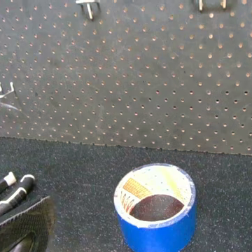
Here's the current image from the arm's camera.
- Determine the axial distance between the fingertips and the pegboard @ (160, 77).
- In the gripper's forward direction, the gap from the tips to the pegboard @ (160, 77) measures 0.26 metres.
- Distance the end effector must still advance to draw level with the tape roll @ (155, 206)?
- To be level with the tape roll @ (155, 206), the gripper must still advance 0.13 metres.
